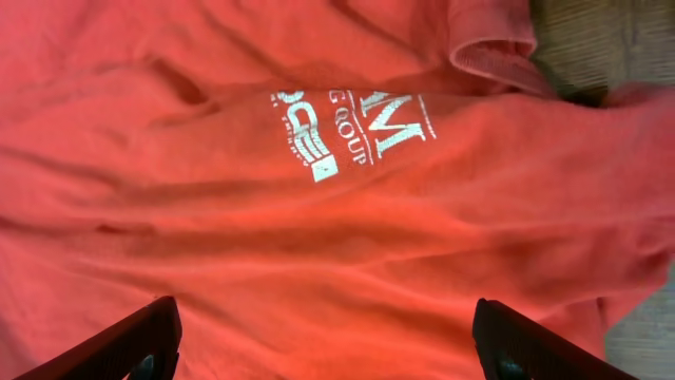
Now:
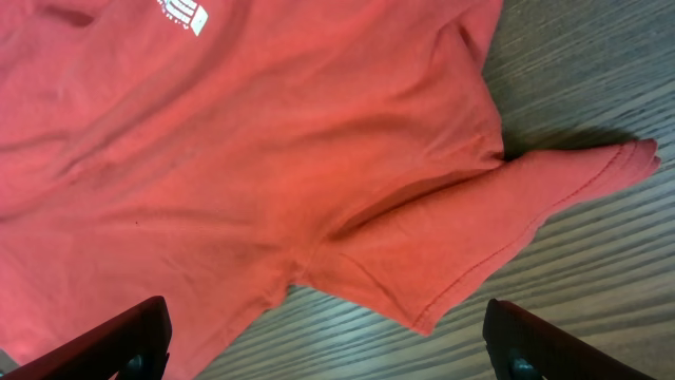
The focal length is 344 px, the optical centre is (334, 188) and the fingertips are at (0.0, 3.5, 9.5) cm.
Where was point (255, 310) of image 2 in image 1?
out of view
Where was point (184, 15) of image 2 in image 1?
[310, 155]
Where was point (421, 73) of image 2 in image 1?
[542, 317]
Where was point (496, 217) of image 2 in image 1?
out of view
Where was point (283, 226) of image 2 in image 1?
[314, 372]
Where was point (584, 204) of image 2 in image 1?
out of view
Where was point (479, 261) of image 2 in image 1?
out of view
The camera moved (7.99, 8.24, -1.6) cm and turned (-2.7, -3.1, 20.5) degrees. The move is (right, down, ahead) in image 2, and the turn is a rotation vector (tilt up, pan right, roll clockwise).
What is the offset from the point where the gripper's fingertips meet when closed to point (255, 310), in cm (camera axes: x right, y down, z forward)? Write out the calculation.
In image 1: out of view, so can't triangulate
Depth by eye: about 29.3 cm
Right of the camera = (x - centre x) * depth / focal length = (255 - 334) * 29.3 / 344 = -6.7 cm
Down from the camera = (y - centre y) * depth / focal length = (310 - 188) * 29.3 / 344 = 10.4 cm
From the fingertips = (right, down, depth) - fingertips = (-6.7, 10.4, 29.3) - (0.0, 3.5, 9.5) = (-6.7, 6.9, 19.8) cm
Between the fingers? no
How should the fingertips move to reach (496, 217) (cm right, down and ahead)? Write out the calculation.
In image 1: out of view, so can't triangulate
Depth by eye: about 20.9 cm
Right of the camera = (x - centre x) * depth / focal length = (496 - 334) * 20.9 / 344 = 9.8 cm
Down from the camera = (y - centre y) * depth / focal length = (217 - 188) * 20.9 / 344 = 1.8 cm
From the fingertips = (right, down, depth) - fingertips = (9.8, 1.8, 20.9) - (0.0, 3.5, 9.5) = (9.8, -1.7, 11.4) cm
Between the fingers? no
